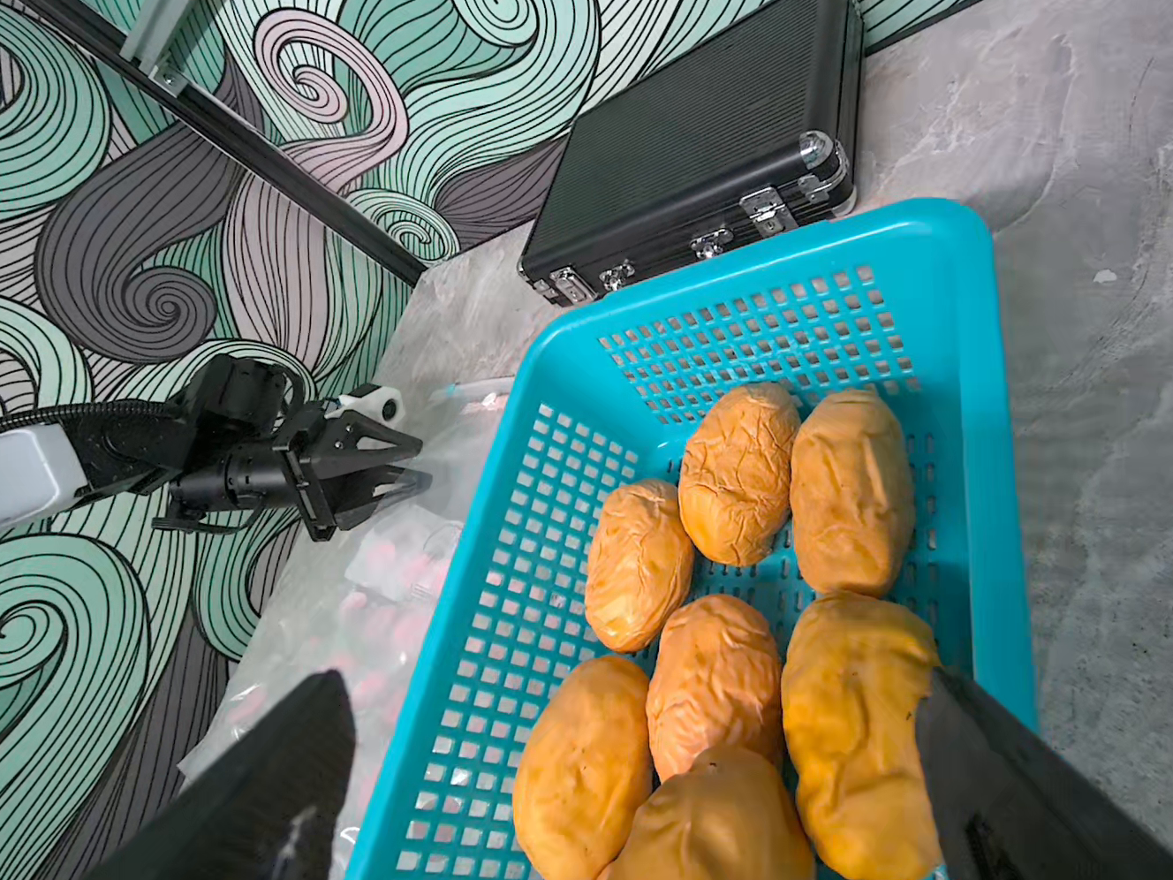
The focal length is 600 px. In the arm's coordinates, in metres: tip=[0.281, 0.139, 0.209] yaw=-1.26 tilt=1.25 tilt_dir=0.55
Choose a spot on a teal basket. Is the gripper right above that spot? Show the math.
Teal basket: at (786, 256)
Where the gripper would land: (966, 835)
Offset right in the image ≈ 0.013 m (measured parallel to the ground, though from here the point appears left of the landing spot)
Offset up in the image ≈ 0.200 m
Image right, in the arm's axes = (cos(yaw), sin(yaw)) = (cos(-1.26), sin(-1.26)) = (0.306, -0.952)
Image up, in the arm's axes = (-sin(yaw), cos(yaw)) = (0.952, 0.306)
Move = offset right · image right + offset up · image up = 0.013 · (0.306, -0.952) + 0.200 · (0.952, 0.306) = (0.194, 0.049) m
New position = tip + move = (0.281, 0.139) + (0.194, 0.049) = (0.475, 0.188) m
Distance to move = √(0.194² + 0.049²) = 0.200 m
Lined up (within 0.02 m)? 0.200 ≥ 0.02, so no
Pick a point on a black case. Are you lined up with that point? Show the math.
Black case: at (698, 147)
Where the gripper would land: (966, 835)
Offset right in the image ≈ -0.043 m
Offset up in the image ≈ 0.394 m
Image right, in the arm's axes = (cos(yaw), sin(yaw)) = (cos(-1.26), sin(-1.26)) = (0.306, -0.952)
Image up, in the arm's axes = (-sin(yaw), cos(yaw)) = (0.952, 0.306)
Move = offset right · image right + offset up · image up = -0.043 · (0.306, -0.952) + 0.394 · (0.952, 0.306) = (0.362, 0.162) m
New position = tip + move = (0.281, 0.139) + (0.362, 0.162) = (0.643, 0.301) m
Distance to move = √(0.362² + 0.162²) = 0.397 m
Lined up (within 0.02 m)? 0.397 ≥ 0.02, so no
